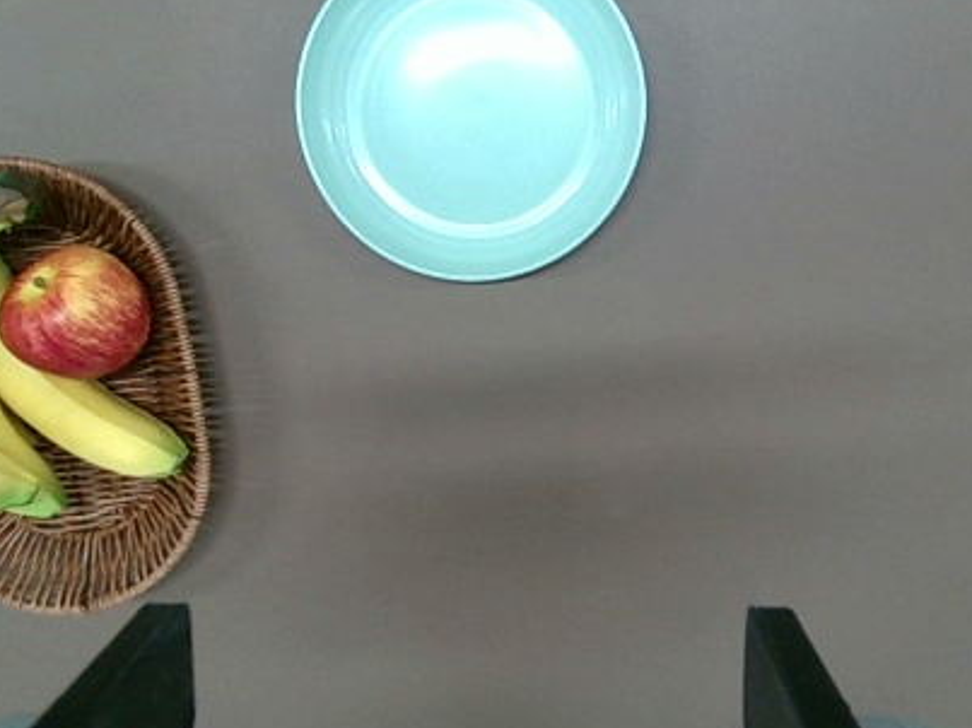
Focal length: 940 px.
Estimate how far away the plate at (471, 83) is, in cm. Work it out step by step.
Physical size ~ 19.7 cm
Opposite edges: (297, 102), (645, 102)
Size in pixels = 645 - 297 = 348 px
Distance = focal length * physical size / size in pixels = 940 * 19.7 / 348 = 53.2 cm
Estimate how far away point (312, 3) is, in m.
0.55
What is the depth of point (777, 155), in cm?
54.3
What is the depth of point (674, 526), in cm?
57.6
